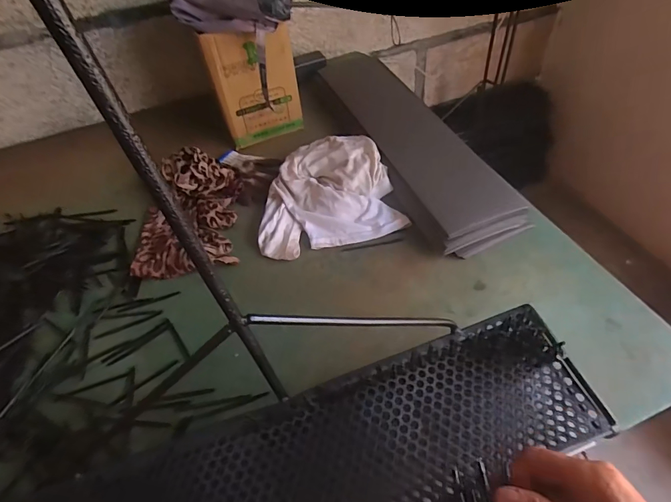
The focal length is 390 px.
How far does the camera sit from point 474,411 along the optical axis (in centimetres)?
40.3

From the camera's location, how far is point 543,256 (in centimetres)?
61.7

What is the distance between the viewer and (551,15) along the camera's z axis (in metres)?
1.26

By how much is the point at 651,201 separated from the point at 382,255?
1.27 meters

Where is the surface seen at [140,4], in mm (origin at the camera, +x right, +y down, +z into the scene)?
(-426, -538, 858)

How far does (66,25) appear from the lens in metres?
0.14

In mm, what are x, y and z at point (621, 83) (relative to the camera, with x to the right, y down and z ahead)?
(1005, -590, 1381)

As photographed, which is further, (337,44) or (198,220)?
(337,44)

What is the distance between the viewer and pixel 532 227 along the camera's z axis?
0.65 meters

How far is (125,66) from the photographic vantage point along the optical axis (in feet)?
3.05

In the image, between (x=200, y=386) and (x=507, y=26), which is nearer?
(x=200, y=386)

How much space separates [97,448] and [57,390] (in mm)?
151

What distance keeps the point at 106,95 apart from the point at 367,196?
0.55 meters

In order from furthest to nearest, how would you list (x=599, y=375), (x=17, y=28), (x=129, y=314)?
(x=17, y=28)
(x=129, y=314)
(x=599, y=375)

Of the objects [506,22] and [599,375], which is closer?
[599,375]

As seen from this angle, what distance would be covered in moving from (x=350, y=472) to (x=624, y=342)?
40.7 centimetres

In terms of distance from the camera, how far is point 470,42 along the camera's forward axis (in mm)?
1259

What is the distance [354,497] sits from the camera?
1.193ft

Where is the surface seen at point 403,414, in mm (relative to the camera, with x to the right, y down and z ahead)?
(69, 167, 402)

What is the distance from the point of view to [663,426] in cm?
99.0

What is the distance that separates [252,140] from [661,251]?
1.39 meters

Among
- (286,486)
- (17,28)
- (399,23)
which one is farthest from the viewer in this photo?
(399,23)

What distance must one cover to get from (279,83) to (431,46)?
0.67 metres
